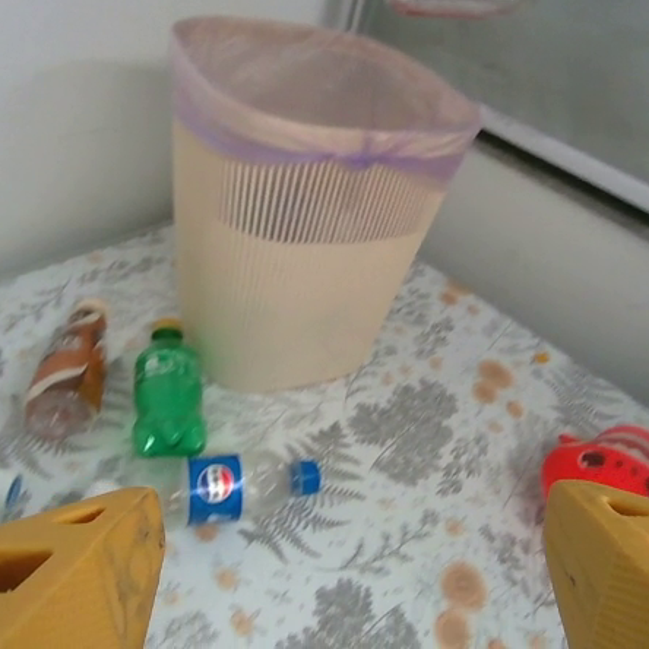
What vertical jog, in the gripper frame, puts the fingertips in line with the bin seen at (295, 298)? 5.7 in down
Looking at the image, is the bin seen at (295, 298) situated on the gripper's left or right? Left
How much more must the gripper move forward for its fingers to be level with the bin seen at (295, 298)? 15.3 in
